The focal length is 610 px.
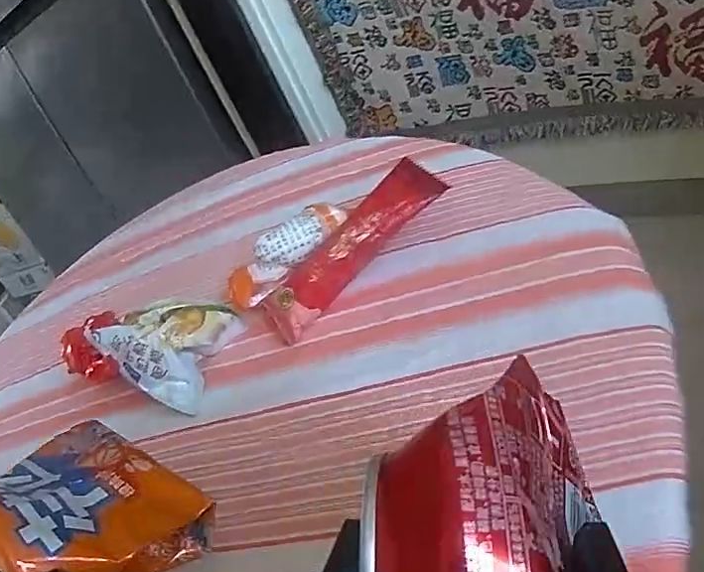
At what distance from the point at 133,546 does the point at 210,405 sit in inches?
8.87

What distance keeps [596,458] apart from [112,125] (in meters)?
1.213

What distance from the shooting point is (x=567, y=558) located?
3.71 inches

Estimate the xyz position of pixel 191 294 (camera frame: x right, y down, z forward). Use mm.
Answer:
(-128, 4, 471)

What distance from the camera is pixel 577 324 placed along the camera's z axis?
29.0 cm

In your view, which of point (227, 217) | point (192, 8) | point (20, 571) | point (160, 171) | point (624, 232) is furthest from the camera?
point (160, 171)

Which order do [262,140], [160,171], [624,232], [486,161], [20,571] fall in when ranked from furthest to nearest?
[160,171]
[262,140]
[486,161]
[624,232]
[20,571]

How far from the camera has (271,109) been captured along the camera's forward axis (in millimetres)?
1018

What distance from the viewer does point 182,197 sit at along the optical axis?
64.9 centimetres

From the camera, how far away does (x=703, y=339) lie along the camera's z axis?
788 millimetres

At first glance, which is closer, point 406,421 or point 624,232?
point 406,421

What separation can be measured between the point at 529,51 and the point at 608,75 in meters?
0.124

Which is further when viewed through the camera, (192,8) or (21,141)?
(21,141)

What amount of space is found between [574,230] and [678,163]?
27.49 inches

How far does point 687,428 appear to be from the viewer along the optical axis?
696mm

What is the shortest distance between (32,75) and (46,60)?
7.5 cm

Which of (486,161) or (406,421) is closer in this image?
(406,421)

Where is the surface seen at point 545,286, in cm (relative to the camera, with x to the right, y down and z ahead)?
(10.5, -0.1, 32.1)

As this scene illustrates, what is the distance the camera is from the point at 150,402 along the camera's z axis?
1.278 feet

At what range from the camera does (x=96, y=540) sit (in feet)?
0.444

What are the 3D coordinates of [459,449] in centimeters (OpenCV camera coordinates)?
(1.9, 2.9, 10.5)

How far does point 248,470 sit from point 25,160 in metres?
1.417

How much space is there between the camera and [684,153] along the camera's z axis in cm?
87.4
